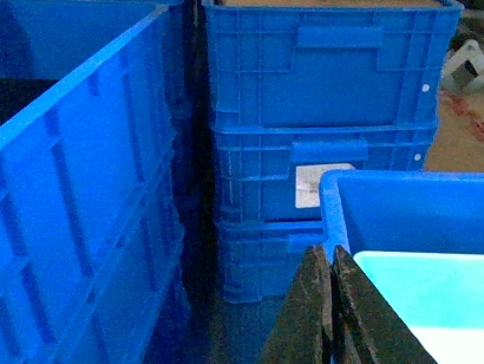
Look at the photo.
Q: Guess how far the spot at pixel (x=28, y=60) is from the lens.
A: I'd say 60.4 cm.
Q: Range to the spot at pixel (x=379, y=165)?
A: The spot at pixel (x=379, y=165) sits about 65.5 cm away.
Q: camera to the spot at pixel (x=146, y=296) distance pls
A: The depth is 56.2 cm.
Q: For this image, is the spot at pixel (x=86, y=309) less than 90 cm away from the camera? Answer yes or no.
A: yes
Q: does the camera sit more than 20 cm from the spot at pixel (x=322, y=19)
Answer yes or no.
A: yes
